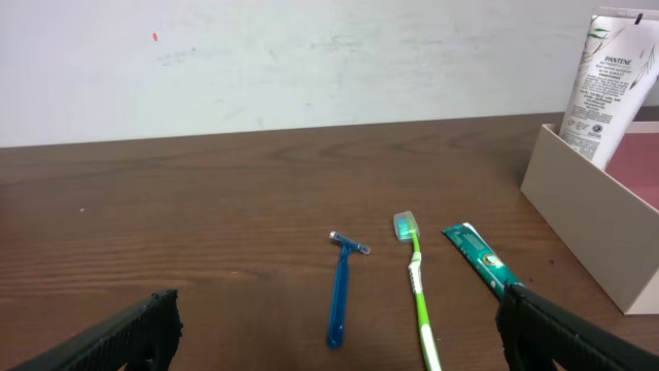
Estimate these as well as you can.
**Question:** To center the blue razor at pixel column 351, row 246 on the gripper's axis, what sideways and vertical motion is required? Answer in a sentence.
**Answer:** The sideways and vertical offset from the gripper's axis to the blue razor at pixel column 351, row 246 is 0.021 metres right and 0.138 metres down.

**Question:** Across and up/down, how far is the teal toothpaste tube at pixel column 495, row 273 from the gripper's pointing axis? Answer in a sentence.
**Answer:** It's 0.147 metres right and 0.128 metres down.

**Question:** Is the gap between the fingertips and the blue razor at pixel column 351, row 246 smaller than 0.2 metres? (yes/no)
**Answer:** No.

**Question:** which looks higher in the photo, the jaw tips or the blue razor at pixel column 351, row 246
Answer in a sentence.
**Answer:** The blue razor at pixel column 351, row 246 is higher in the photo.

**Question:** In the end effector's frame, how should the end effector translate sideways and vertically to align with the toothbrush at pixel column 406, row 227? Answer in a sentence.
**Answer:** The gripper should go 0.080 metres right and 0.125 metres down.

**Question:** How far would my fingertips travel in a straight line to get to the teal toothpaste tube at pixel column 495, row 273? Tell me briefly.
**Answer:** approx 0.254 metres

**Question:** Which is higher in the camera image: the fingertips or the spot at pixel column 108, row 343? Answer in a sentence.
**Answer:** In the camera image, the fingertips appear higher than the spot at pixel column 108, row 343.

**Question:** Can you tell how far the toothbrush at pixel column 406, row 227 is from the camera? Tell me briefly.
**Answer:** Depth: 0.359 metres.

